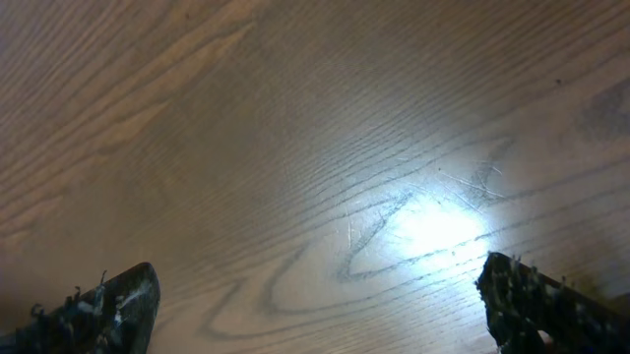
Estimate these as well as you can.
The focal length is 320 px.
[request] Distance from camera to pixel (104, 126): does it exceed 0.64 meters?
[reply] no
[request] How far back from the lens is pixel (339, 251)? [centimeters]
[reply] Estimated at 30.0 centimeters.
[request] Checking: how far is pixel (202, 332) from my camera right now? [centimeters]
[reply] Pixel (202, 332) sits about 37.7 centimeters away.
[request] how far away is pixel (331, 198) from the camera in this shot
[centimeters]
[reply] It's 28.3 centimeters away.
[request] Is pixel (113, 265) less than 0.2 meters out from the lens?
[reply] no
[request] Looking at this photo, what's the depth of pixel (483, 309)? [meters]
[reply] 0.290 meters from the camera.
